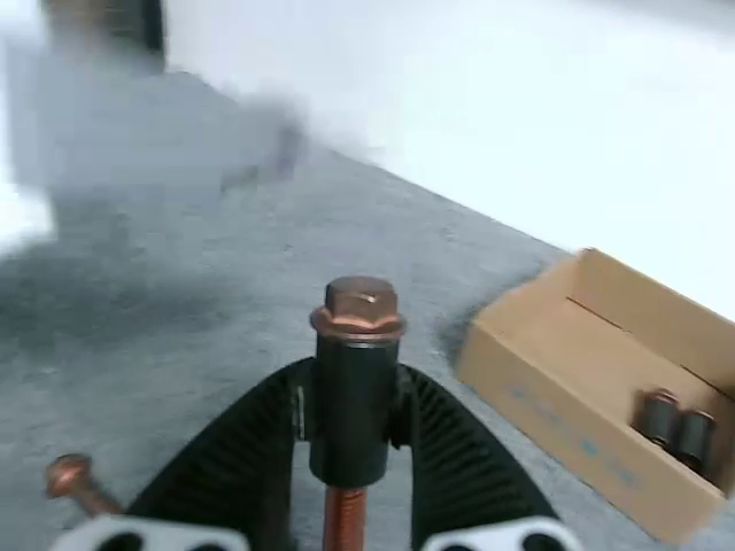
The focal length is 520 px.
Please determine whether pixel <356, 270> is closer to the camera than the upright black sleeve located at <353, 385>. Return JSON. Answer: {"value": false}
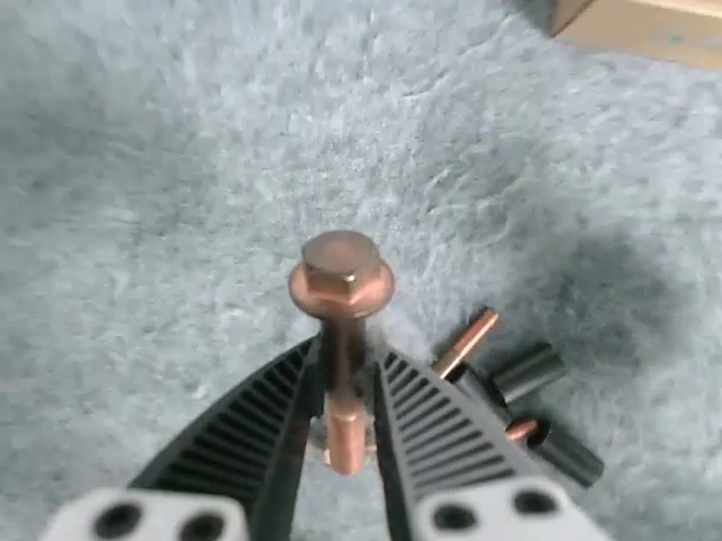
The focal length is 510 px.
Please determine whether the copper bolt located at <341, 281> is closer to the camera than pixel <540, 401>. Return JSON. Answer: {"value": true}
